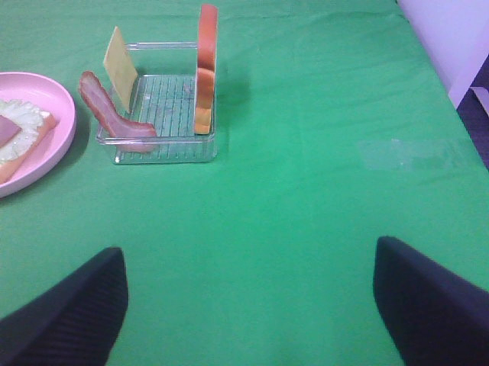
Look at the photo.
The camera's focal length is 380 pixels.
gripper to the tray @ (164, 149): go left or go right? Left for the tray @ (164, 149).
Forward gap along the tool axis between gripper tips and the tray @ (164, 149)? 32.4cm.
